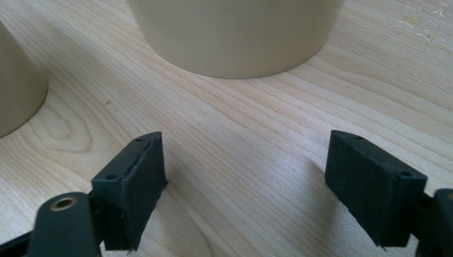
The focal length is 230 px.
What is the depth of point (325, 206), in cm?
9.7
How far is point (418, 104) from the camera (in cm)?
12.3
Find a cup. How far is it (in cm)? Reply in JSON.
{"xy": [223, 39], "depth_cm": 10.9}
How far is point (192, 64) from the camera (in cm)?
12.9
